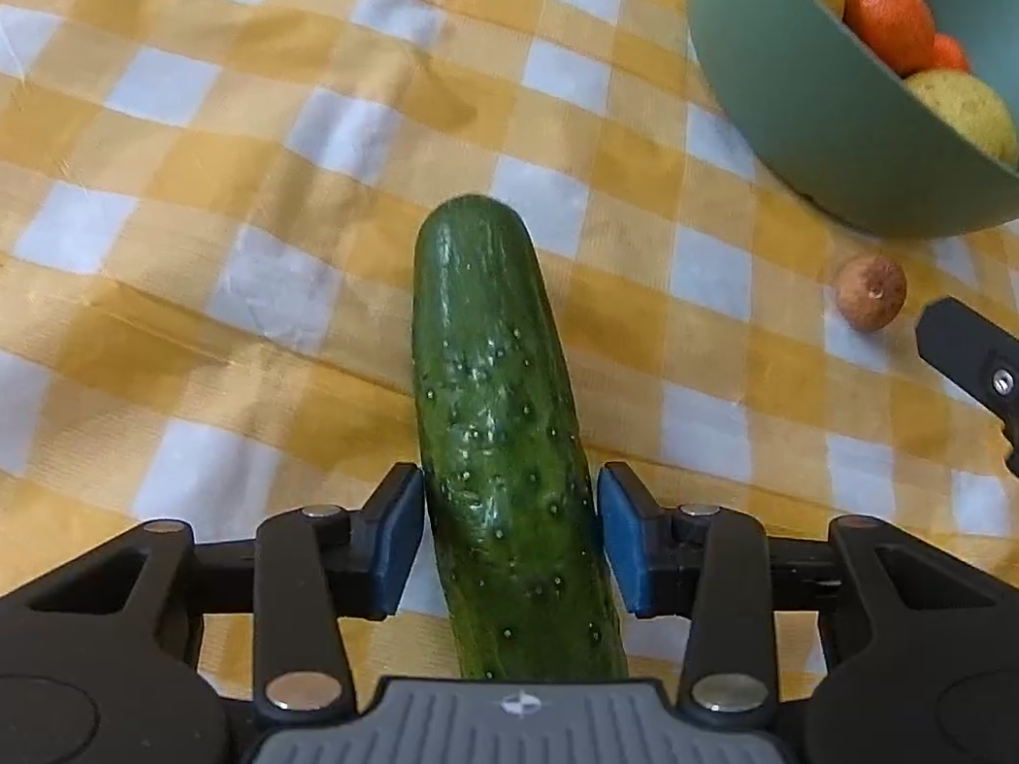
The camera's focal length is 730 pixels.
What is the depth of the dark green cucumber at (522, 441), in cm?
14.4
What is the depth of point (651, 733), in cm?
5.5
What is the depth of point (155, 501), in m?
0.150
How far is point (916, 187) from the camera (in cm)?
20.9
